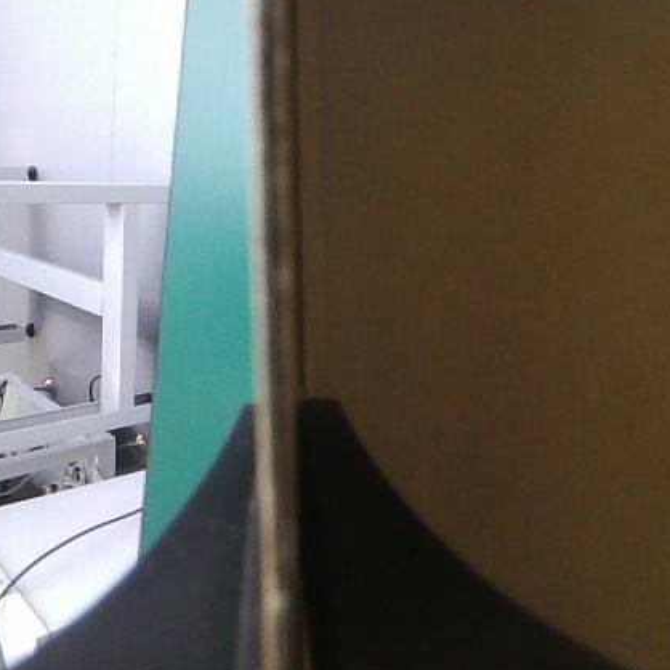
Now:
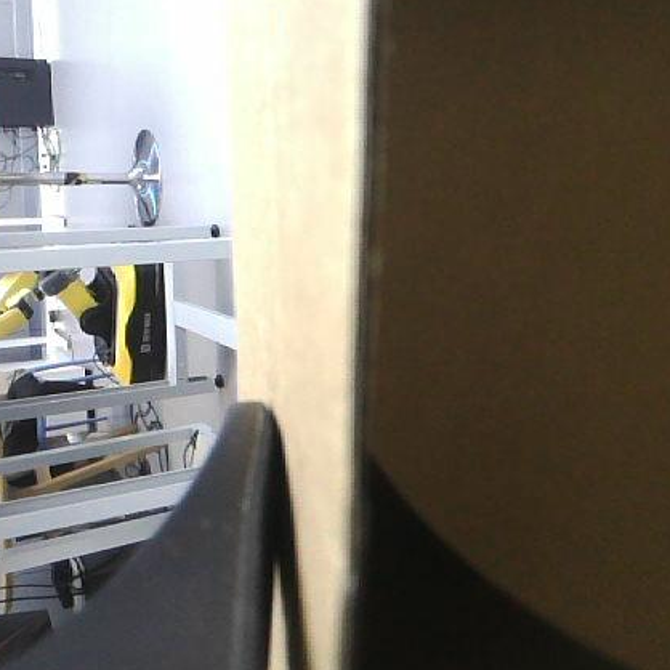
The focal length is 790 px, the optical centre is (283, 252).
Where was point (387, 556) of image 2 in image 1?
on the gripper
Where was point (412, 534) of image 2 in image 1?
on the gripper
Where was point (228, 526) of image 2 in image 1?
on the gripper
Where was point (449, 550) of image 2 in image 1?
on the gripper
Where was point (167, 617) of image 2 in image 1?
on the gripper
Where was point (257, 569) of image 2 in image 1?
on the gripper
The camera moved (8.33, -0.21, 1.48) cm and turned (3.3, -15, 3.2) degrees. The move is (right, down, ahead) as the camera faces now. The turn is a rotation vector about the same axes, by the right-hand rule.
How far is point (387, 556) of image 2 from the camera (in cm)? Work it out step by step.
Match in image 1: it moves with the camera, so can't triangulate
Depth ≈ 7.6 cm
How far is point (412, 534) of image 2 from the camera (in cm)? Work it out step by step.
Match in image 1: it moves with the camera, so can't triangulate
Depth ≈ 8.0 cm
